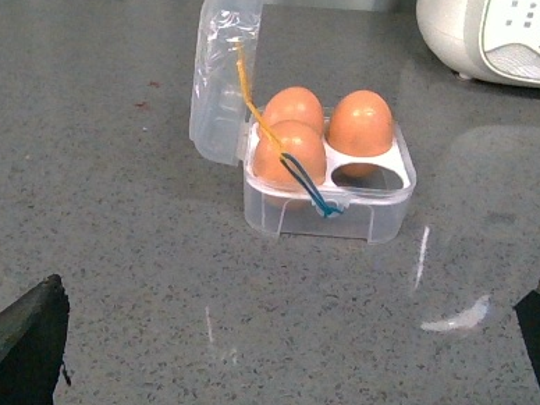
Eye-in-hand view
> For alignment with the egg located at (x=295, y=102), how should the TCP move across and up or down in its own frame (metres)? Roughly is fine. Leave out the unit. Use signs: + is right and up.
0.02, -0.06
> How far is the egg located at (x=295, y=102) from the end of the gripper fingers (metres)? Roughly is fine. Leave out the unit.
0.26
